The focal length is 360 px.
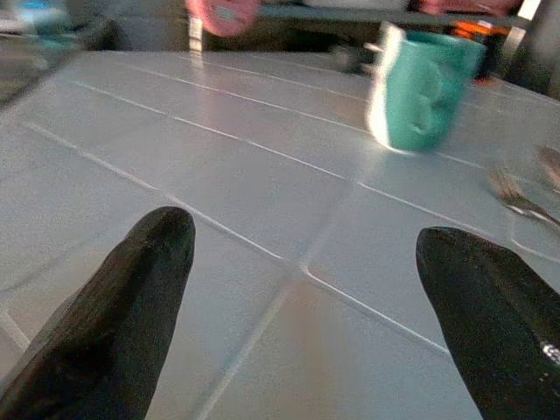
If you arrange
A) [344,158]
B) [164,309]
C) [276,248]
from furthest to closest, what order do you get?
1. [344,158]
2. [276,248]
3. [164,309]

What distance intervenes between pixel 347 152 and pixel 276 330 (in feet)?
0.69

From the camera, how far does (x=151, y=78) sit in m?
0.51

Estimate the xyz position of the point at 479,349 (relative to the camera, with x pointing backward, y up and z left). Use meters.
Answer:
(-0.072, -0.029, -0.041)

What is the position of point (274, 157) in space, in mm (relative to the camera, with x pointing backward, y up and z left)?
(-308, 44, 6)

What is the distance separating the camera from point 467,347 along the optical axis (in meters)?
0.08

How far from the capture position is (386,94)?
0.31m

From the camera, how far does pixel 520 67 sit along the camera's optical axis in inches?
34.66

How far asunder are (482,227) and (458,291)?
18.5 cm

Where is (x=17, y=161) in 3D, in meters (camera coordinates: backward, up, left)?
(-0.277, 0.036, 0.208)

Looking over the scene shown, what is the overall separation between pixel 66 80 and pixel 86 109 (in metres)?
0.14

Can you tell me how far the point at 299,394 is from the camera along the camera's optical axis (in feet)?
0.44

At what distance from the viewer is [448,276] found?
0.278 ft

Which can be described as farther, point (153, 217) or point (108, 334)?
point (153, 217)

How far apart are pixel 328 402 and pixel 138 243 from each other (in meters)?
0.10

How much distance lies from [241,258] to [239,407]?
8.2cm

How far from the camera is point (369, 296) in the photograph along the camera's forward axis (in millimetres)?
179

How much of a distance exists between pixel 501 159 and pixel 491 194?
83mm

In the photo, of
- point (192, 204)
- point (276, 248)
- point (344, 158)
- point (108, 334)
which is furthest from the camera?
point (344, 158)

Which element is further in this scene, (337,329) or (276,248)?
(276,248)

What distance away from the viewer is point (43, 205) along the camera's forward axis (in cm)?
22.8

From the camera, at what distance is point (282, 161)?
0.30 metres

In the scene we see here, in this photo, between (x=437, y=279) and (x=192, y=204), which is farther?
(x=192, y=204)
